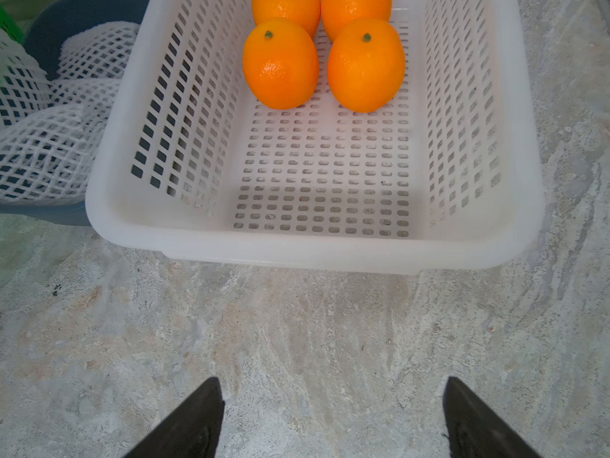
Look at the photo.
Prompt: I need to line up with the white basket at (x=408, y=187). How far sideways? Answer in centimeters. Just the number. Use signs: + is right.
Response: +7.5

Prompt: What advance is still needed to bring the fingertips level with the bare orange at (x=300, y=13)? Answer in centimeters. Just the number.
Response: 27.9

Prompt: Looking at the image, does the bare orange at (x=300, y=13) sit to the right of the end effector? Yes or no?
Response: No.

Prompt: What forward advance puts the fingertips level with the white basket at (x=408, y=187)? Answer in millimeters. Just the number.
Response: 186

